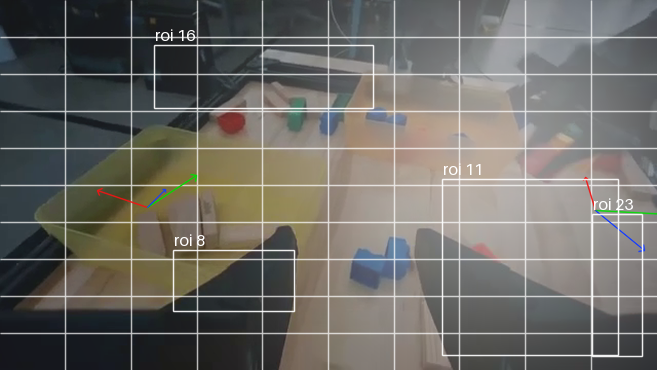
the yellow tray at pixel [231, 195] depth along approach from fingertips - 319mm
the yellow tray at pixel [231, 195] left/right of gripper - left
